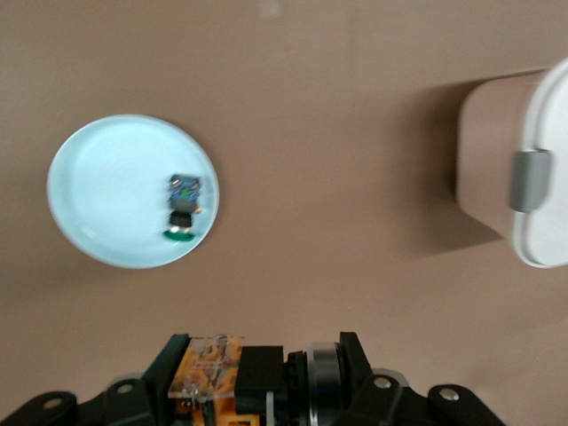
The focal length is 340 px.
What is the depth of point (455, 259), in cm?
56.1
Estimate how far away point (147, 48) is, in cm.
37.2
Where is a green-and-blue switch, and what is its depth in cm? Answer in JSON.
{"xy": [182, 206], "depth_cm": 40.6}
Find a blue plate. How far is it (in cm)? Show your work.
Position in the image: (98, 195)
Edges: (47, 191), (218, 191)
Size in pixels = 218 − 47 = 171 px
Actual size ≈ 19.2 cm
Distance from the camera = focal length × actual size / size in pixels = 340 × 19.2 / 171 = 38.2 cm
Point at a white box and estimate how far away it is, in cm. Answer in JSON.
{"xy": [524, 169], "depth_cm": 35.0}
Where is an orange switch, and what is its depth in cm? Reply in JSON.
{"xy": [213, 373], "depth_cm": 12.8}
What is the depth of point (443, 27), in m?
0.432
